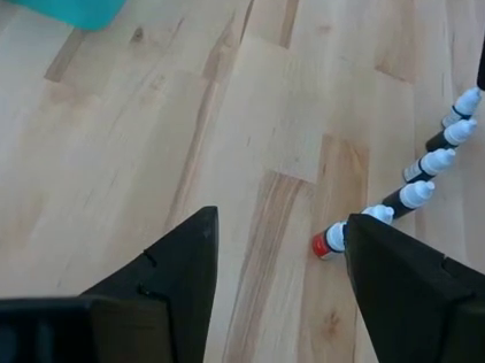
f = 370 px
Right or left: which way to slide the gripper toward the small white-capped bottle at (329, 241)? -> Looks like right.
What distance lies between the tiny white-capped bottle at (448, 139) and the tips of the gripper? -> Around 258 mm to the tiny white-capped bottle at (448, 139).
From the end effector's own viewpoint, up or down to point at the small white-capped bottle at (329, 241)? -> In the picture, down.
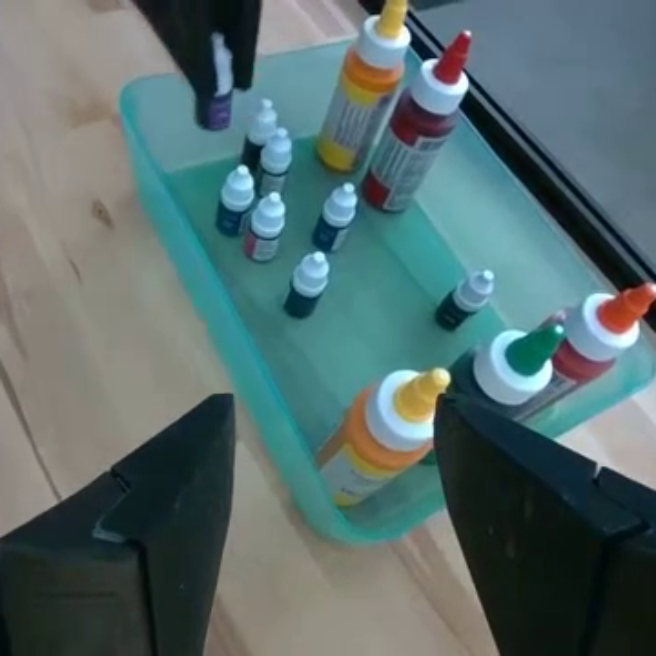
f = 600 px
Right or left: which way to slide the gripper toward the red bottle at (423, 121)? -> Looks like right.
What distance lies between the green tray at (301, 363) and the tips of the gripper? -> Around 211 mm to the green tray.
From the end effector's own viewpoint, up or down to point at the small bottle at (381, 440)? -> In the picture, down.
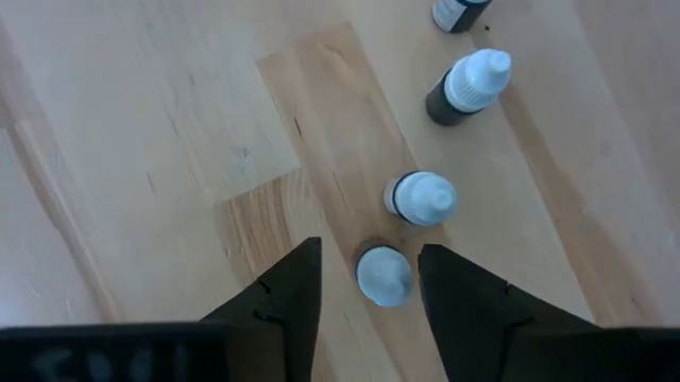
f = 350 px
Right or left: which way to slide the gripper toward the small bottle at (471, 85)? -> Looks like right.
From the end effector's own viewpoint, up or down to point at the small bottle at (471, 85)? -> In the picture, up.
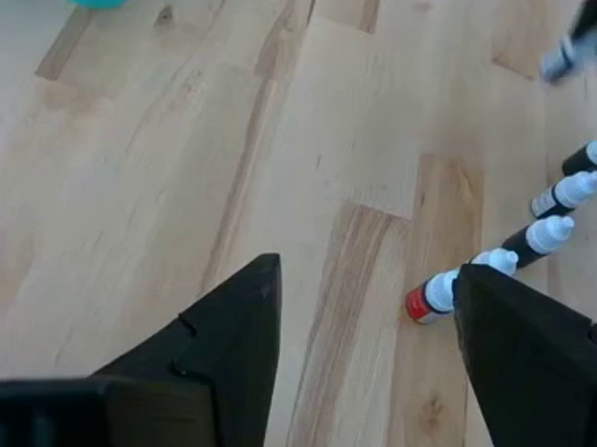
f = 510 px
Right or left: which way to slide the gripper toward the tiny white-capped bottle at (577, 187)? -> Looks like right.
